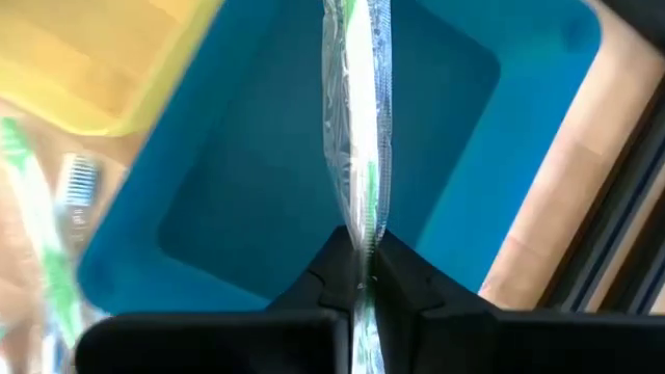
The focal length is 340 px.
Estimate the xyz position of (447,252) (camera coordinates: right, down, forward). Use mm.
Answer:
(74, 44, 216)

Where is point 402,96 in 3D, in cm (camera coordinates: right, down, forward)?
(5.0, -6.2, 23.7)

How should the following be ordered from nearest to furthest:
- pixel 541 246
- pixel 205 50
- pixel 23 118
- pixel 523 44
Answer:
pixel 205 50 → pixel 23 118 → pixel 523 44 → pixel 541 246

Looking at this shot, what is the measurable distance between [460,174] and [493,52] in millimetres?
92

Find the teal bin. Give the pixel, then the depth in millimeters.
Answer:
[260, 208], 223 millimeters

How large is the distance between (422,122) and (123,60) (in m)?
0.197

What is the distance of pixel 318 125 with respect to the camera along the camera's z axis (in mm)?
227

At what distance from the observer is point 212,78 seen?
7.41 inches

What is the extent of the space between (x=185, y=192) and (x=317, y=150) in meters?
0.089

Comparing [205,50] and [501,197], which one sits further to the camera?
[501,197]

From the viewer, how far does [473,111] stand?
247 millimetres

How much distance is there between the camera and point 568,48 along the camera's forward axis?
0.200 metres

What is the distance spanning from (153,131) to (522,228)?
0.259m

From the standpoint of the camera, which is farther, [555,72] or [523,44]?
[523,44]

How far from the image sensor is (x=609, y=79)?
10.41 inches

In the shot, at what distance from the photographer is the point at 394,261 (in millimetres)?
80

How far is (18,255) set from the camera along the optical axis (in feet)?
0.656

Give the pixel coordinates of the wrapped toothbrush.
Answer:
(360, 241)

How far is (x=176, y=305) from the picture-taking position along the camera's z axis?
17.5 centimetres
